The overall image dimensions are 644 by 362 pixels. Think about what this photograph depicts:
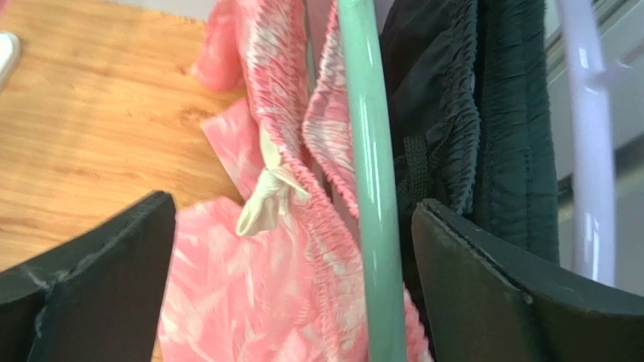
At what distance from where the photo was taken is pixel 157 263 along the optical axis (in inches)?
5.00

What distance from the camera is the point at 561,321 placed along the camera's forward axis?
6.8 cm

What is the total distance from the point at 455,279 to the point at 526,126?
0.139 m

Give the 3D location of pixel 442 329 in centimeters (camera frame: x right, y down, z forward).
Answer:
(2.9, 3.6, 12.3)

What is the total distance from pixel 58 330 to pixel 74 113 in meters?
0.625

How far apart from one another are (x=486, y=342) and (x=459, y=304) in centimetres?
1.5

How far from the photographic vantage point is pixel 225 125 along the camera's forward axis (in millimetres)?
625

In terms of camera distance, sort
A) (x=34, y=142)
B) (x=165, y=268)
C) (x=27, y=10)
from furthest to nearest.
(x=27, y=10) > (x=34, y=142) > (x=165, y=268)

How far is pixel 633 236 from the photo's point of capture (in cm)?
43.0

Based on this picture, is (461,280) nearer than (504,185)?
Yes

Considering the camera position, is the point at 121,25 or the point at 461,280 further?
the point at 121,25

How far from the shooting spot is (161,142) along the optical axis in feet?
2.045

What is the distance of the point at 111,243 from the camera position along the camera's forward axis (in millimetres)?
100

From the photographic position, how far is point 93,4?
0.677m

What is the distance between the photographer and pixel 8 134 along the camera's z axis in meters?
0.598

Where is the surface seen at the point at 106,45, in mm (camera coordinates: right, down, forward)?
(-305, -192, 658)
